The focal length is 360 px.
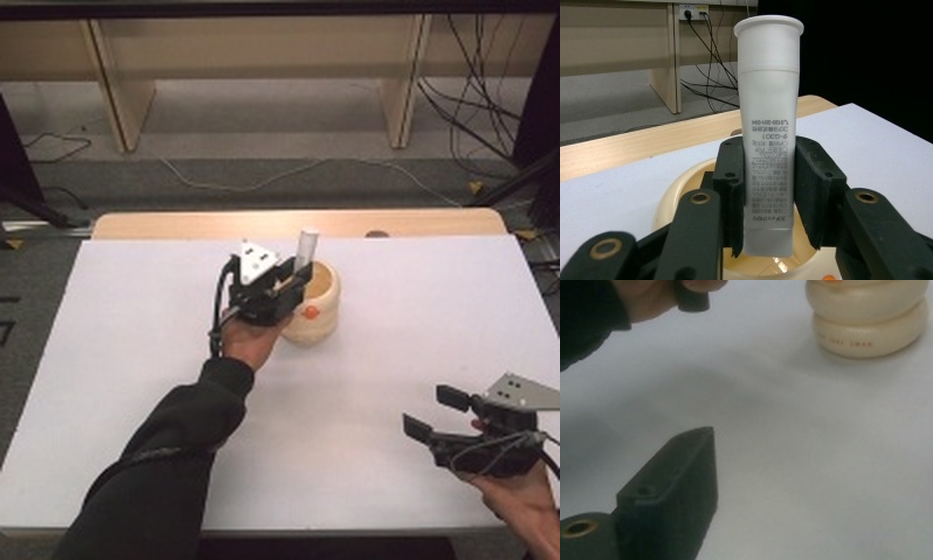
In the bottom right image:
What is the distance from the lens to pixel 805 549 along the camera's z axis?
0.650 ft

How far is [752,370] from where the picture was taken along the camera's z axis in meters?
0.340

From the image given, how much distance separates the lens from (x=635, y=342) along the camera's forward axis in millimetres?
449

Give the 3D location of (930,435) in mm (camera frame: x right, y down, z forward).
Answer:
(122, 11, 226)

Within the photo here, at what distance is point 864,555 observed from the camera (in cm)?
18.5

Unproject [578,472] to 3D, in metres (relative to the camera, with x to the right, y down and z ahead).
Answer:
(-0.130, 0.042, 0.305)

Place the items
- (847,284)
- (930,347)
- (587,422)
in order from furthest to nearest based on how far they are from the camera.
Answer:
1. (587,422)
2. (930,347)
3. (847,284)

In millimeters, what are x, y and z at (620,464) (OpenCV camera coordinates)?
(-96, 34, 297)

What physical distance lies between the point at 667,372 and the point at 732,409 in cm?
10.6

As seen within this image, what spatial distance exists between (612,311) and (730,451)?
0.125 m

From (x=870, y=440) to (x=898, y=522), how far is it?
6.4cm

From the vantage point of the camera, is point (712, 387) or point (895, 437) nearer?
point (895, 437)

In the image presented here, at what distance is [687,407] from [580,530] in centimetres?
26.0

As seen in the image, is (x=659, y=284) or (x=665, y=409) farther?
(x=665, y=409)

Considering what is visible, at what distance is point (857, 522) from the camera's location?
0.199 meters

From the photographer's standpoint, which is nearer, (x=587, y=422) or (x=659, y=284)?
(x=659, y=284)

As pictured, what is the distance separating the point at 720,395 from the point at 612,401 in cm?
11.3

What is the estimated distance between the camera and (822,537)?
0.200m

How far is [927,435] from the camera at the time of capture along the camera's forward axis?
0.746ft

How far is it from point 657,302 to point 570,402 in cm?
17.1

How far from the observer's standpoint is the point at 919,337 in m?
0.305

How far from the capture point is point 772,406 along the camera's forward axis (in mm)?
295

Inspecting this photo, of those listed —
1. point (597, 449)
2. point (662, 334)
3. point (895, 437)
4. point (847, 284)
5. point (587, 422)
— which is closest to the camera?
point (895, 437)
